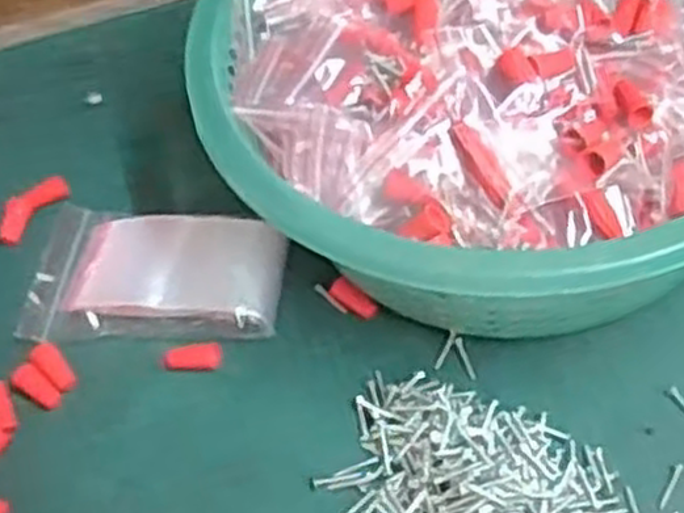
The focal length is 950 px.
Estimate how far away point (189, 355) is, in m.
0.42
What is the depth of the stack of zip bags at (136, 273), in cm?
45.1
